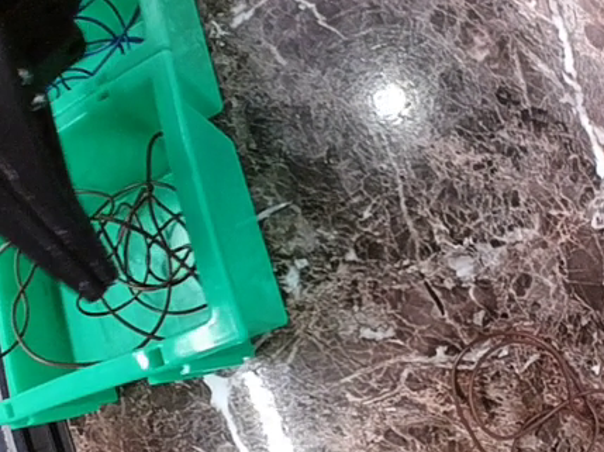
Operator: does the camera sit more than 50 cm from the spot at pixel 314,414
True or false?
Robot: false
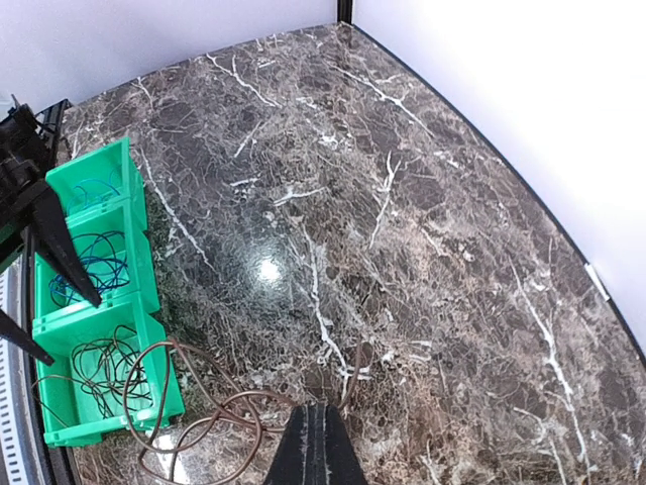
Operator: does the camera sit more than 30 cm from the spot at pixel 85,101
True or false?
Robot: true
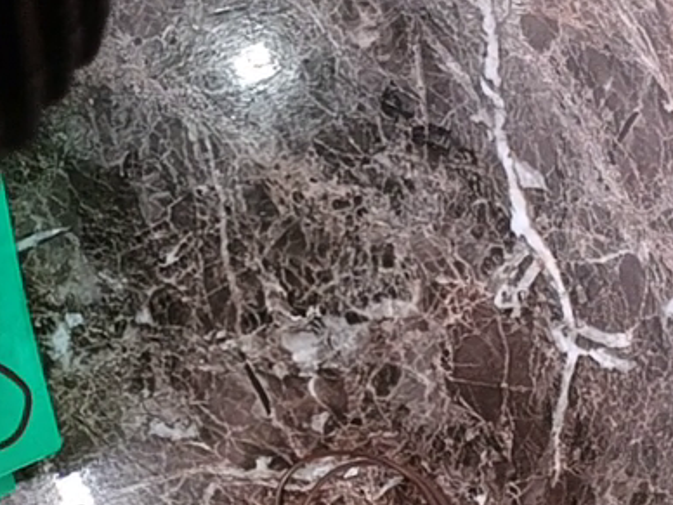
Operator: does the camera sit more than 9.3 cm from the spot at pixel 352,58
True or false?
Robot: true
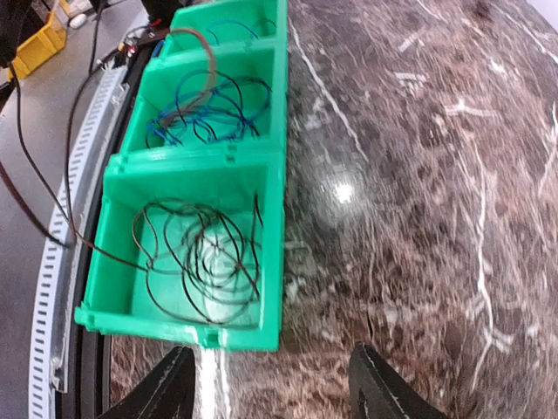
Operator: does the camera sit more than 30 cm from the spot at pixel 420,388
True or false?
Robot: false
